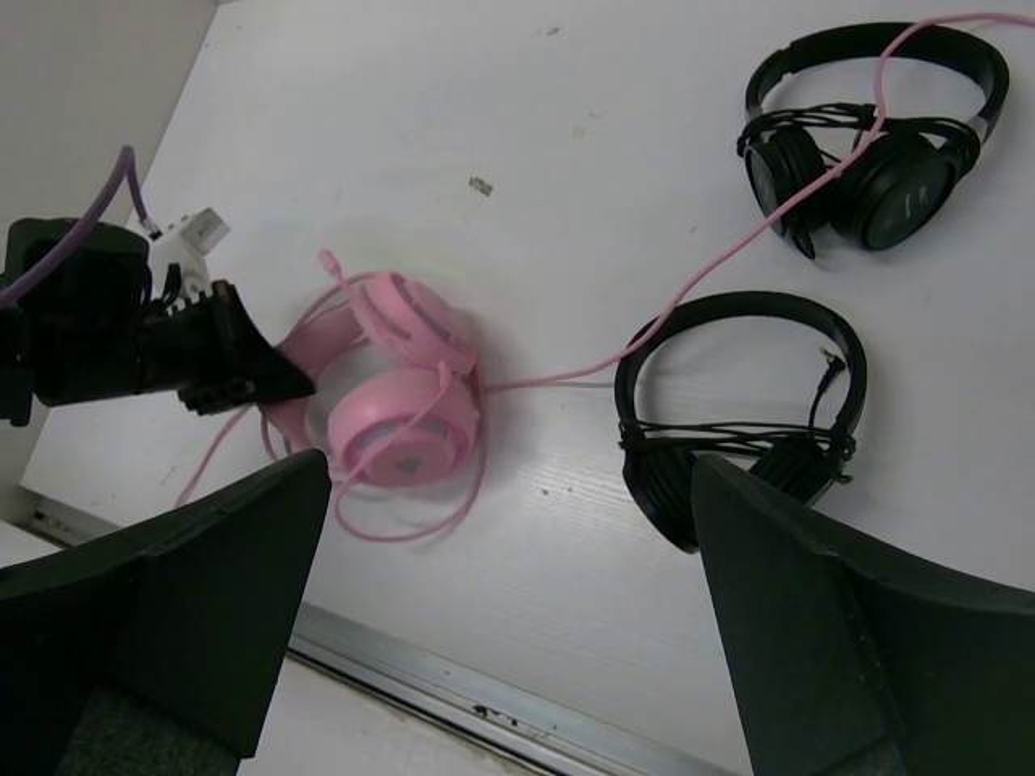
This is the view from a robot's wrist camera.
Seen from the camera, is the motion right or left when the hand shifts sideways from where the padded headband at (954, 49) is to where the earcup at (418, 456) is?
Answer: left
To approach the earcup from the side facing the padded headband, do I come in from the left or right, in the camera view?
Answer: right
